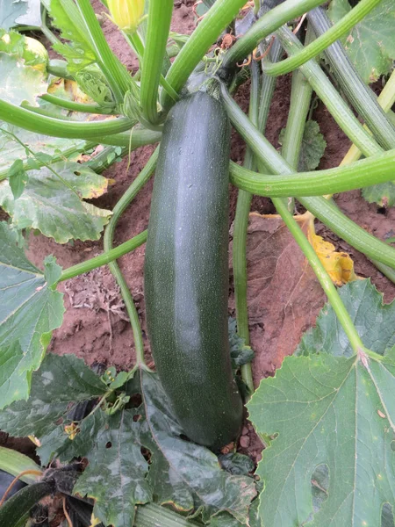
Does the dark green zucchini at pixel x=192, y=270 fit in 3.3 cm of space side to side? (Y/N)
=> N
How long would the dark green zucchini at pixel x=192, y=270 be if I held it up to a ruler? Round it.
=> 25 cm
What's the range from the camera to the plant stem at pixel x=240, y=235? Round it.
=> 60 cm
Which is the closer of the two, the dark green zucchini at pixel x=192, y=270 or the zucchini stem at pixel x=114, y=264?
=> the dark green zucchini
